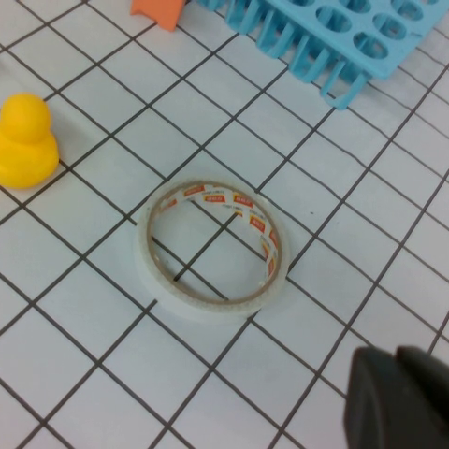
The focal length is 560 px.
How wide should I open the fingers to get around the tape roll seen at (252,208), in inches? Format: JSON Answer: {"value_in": 3.7}
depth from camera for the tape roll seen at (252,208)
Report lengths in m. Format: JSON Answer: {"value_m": 0.356}
